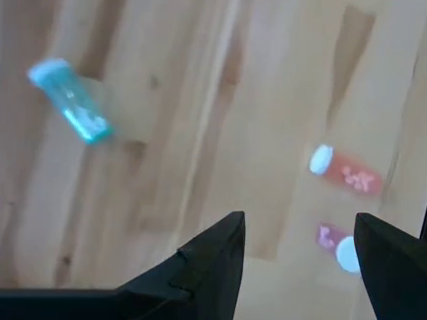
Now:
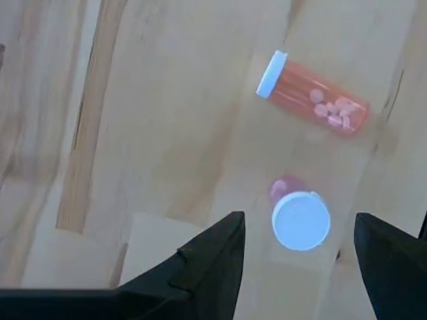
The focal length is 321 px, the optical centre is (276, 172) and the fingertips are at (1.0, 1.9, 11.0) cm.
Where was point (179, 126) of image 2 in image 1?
[258, 193]
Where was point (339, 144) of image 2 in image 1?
[361, 201]
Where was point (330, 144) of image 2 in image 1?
[355, 201]
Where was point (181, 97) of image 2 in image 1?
[260, 173]
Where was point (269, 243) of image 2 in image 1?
[316, 271]
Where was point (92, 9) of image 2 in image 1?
[205, 116]
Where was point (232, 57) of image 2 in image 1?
[293, 148]
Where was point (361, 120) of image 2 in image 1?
[375, 186]
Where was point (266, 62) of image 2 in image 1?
[314, 151]
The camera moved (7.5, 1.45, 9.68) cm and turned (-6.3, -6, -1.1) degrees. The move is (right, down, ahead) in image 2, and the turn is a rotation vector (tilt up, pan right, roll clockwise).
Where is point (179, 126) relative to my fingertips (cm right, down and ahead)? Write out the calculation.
Same point in image 1: (258, 193)
Lens distortion: small
With the camera's turn undone = (258, 193) rotated by (6.3, 6, 1.1) degrees = (292, 158)
Parallax in x = 292 − 179 = 113 px
Pixels from centre = 292 − 276 = 16 px
Depth = (focal length × move right − pixels from centre × move ahead) ÷ parallax = (321 × 7.5 − 16 × 9.68) ÷ 113 = (2407.5 − 154.88) ÷ 113 = 2252.62 ÷ 113 = 19.9 cm
Right of the camera = (x − centre x) × depth ÷ focal length = (179 − 276) × 19.9 ÷ 321 = -6.0 cm
Down from the camera = (y − centre y) × depth ÷ focal length = (126 − 172) × 19.9 ÷ 321 = -2.9 cm
From the fingertips = (right, down, depth) − fingertips = (-6.0, -2.9, 19.9) − (1.0, 1.9, 11.0) = (-7.0, -4.8, 8.9) cm
Between the fingers? no
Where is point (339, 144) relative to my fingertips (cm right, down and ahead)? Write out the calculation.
Same point in image 1: (361, 201)
Lens distortion: small
With the camera's turn undone = (361, 201) rotated by (6.3, 6, 1.1) degrees = (397, 168)
Parallax in x = 397 − 339 = 58 px
Pixels from centre = 397 − 276 = 121 px
Depth = (focal length × move right − pixels from centre × move ahead) ÷ parallax = (321 × 7.5 − 121 × 9.68) ÷ 58 = (2407.5 − 1171.28) ÷ 58 = 1236.22 ÷ 58 = 21.3 cm
Right of the camera = (x − centre x) × depth ÷ focal length = (339 − 276) × 21.3 ÷ 321 = 4.2 cm
Down from the camera = (y − centre y) × depth ÷ focal length = (144 − 172) × 21.3 ÷ 321 = -1.9 cm
From the fingertips = (right, down, depth) − fingertips = (4.2, -1.9, 21.3) − (1.0, 1.9, 11.0) = (3.2, -3.8, 10.3) cm
Between the fingers? no
